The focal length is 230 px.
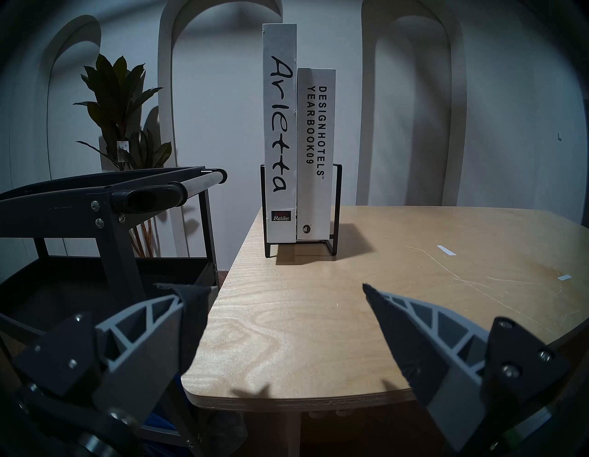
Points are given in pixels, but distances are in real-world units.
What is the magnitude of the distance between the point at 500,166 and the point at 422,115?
2.387 ft

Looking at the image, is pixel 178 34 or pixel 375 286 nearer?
pixel 375 286

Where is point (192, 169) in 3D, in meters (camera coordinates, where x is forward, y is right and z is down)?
(0.483, -0.220, -0.132)

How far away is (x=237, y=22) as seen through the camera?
130.7 centimetres

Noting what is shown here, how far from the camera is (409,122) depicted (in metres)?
1.54

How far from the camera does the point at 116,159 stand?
1.21 metres

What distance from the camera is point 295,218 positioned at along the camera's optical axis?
29.5 cm

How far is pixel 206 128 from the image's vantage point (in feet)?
5.00

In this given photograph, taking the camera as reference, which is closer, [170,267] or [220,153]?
[170,267]

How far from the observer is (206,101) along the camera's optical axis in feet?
4.82

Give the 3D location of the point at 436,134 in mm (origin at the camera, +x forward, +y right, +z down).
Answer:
(1561, 1105, -714)

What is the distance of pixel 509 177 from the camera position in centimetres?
147.0

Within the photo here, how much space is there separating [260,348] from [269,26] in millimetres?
337

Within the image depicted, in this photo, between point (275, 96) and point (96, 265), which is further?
point (96, 265)

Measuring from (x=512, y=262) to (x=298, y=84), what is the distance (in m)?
0.43

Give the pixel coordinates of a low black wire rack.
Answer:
(337,207)

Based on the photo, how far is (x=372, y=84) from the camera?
4.795 ft

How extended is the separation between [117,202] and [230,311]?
17.0 cm
